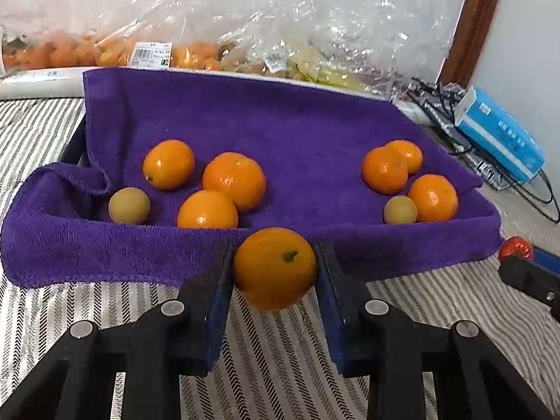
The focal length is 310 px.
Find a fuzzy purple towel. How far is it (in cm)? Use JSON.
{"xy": [278, 125], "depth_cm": 30.7}
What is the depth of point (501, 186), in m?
0.326
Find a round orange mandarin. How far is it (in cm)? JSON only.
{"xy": [275, 268], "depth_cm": 9.7}
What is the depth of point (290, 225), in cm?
20.2
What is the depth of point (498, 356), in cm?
4.9
